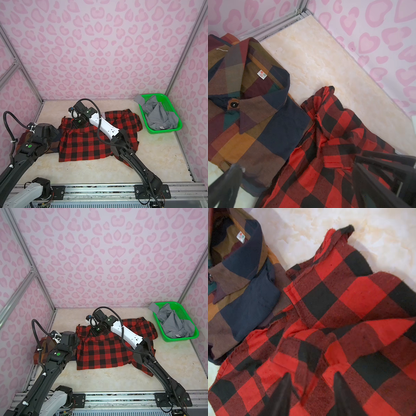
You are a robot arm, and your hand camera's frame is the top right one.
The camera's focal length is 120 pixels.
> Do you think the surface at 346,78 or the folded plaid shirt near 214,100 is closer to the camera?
I'd say the folded plaid shirt near 214,100.
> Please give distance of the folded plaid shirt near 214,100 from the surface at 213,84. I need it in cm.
Approximately 2.9 centimeters.
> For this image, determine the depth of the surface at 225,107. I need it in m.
0.199 meters.
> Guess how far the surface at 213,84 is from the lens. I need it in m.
Somewhere near 0.190 meters.
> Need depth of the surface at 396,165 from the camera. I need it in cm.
The surface at 396,165 sits about 18.4 centimeters away.
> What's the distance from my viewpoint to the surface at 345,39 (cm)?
About 50.1 centimeters from the camera.
